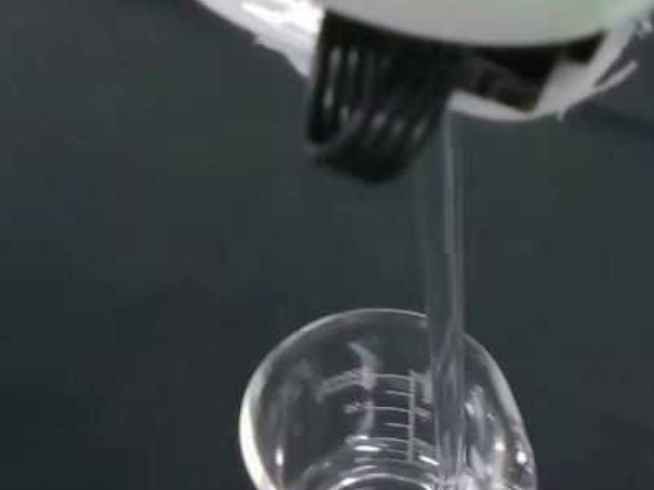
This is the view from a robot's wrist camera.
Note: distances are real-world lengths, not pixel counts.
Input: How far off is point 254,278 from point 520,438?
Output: They're about 0.180 metres apart.
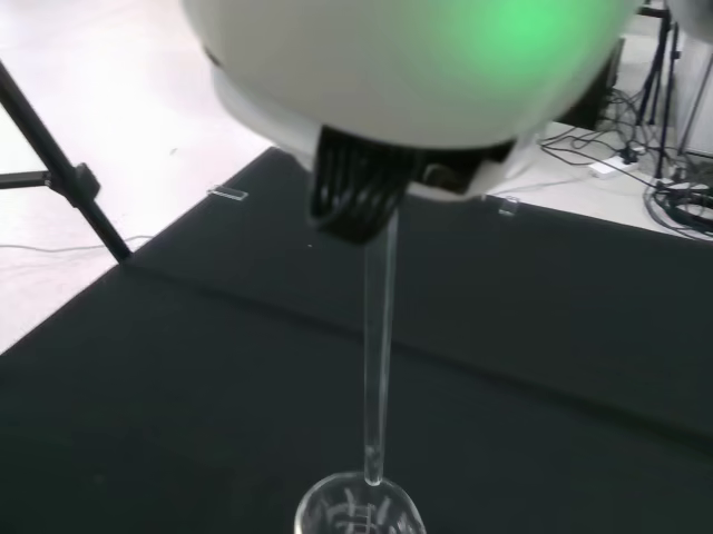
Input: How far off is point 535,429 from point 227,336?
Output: They're about 0.280 metres apart.
